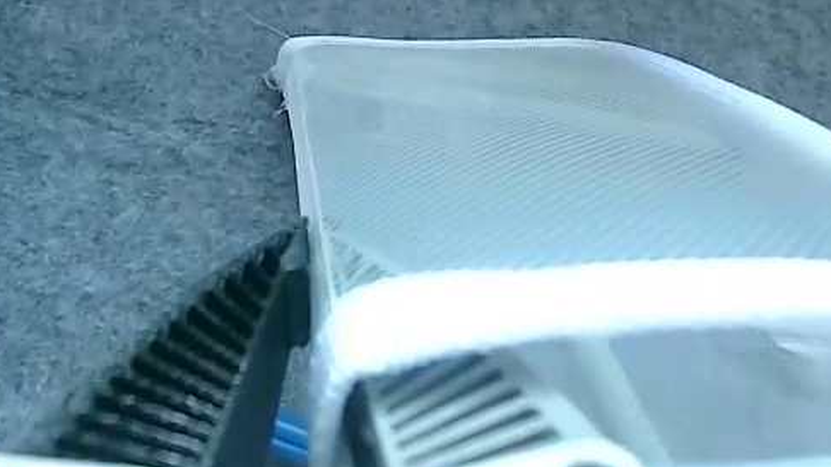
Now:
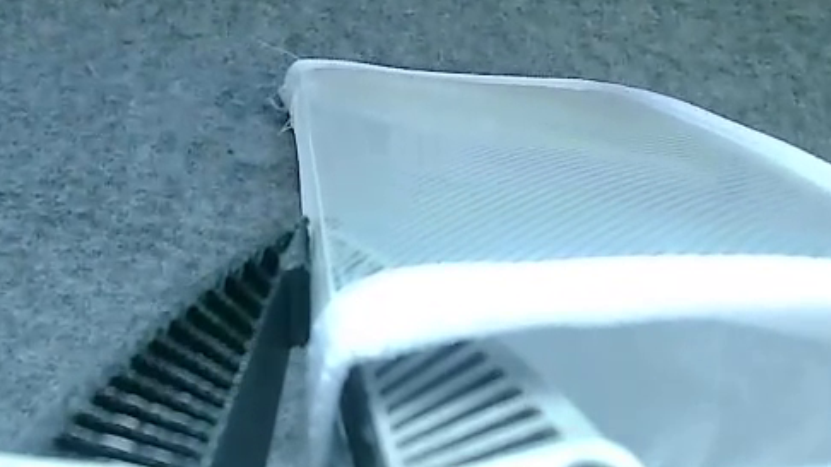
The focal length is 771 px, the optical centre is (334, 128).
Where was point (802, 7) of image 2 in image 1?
out of view
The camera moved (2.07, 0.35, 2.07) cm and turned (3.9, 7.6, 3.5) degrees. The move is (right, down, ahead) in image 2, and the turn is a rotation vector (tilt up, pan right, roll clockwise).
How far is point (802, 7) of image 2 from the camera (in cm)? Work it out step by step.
In image 1: out of view, so can't triangulate
Depth ≈ 32.6 cm
